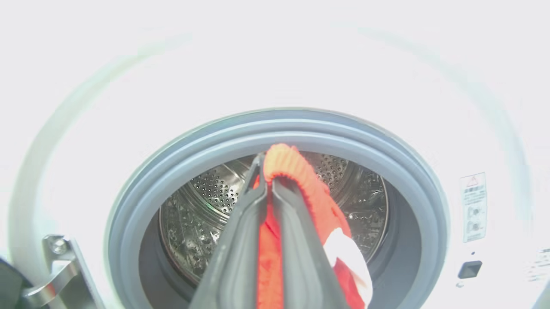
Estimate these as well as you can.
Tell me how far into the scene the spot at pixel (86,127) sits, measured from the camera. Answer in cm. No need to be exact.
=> 15 cm.
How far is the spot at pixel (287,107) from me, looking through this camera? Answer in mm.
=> 159 mm.
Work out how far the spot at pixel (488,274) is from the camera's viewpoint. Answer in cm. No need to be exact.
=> 22 cm.
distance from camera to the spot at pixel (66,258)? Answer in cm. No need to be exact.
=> 19 cm.
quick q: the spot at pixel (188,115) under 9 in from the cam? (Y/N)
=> Y.
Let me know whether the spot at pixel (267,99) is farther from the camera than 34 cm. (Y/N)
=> N.
